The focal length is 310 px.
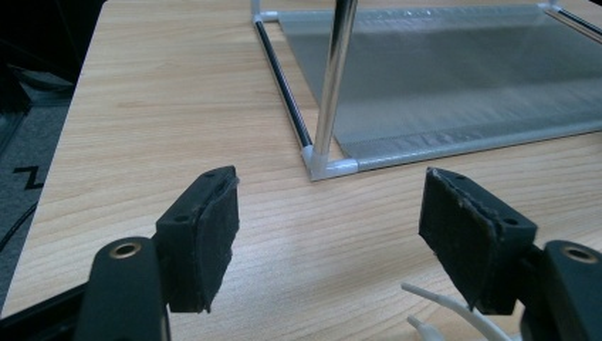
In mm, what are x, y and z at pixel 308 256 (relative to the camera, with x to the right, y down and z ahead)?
(5, 51, 185)

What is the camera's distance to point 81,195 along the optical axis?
198 millimetres

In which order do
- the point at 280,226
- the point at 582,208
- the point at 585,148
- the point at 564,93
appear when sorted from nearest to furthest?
the point at 280,226 < the point at 582,208 < the point at 585,148 < the point at 564,93

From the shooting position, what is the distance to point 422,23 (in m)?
0.40

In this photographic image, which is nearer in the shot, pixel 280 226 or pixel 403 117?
pixel 280 226

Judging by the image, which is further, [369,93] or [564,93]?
[564,93]

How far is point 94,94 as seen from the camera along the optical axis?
0.864ft

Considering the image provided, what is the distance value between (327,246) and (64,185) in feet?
0.58

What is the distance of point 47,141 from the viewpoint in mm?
964

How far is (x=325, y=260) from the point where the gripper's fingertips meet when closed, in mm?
84

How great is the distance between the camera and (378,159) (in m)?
0.23

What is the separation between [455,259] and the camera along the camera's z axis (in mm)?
83

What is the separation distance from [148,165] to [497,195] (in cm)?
25.7

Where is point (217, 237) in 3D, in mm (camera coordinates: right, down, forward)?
(-22, 18, 82)

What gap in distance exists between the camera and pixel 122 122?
244 millimetres

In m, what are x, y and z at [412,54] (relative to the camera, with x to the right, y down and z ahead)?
(0.126, -0.132, 0.348)

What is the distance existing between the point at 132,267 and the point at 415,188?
0.20m

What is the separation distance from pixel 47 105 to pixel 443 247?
1.35 m

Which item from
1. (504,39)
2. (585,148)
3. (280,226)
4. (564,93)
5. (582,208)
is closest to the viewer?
(280,226)

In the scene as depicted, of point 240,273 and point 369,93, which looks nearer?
point 240,273

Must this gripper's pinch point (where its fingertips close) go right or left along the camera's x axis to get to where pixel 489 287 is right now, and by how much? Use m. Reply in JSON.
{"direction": "right", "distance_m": 0.034}

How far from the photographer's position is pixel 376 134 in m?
0.26

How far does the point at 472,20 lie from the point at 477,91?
0.585 feet

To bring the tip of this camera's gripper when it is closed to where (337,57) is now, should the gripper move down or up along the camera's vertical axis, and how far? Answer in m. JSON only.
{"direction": "up", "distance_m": 0.066}

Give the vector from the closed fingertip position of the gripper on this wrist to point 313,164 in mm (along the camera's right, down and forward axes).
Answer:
(-1, -12, 98)

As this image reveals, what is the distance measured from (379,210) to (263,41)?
232 mm

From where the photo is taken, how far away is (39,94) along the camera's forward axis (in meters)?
1.08
